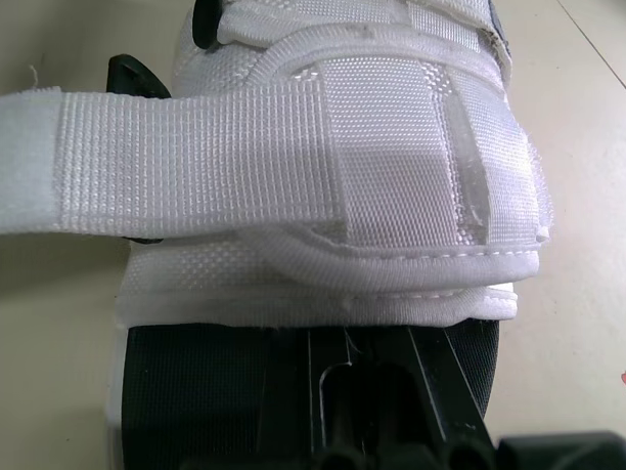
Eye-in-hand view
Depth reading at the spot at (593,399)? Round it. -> 13 cm
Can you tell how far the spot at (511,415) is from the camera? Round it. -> 12 cm
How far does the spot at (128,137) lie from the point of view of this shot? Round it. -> 6 cm
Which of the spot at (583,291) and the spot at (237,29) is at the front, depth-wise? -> The spot at (237,29)
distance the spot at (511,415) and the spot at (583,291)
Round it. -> 6 cm
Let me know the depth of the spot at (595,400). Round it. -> 13 cm
